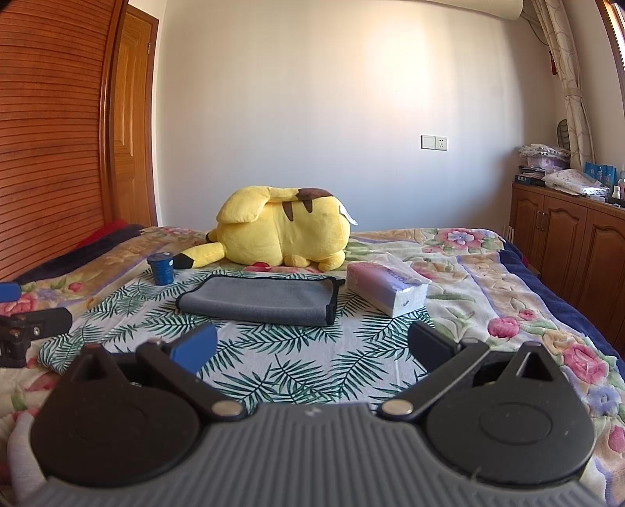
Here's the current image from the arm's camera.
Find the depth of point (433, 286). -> 25.8 in.
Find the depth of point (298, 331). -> 18.1 in.
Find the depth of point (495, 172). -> 60.6 in.
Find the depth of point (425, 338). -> 4.1 in.
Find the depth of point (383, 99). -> 60.2 in.
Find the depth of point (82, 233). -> 30.7 in.
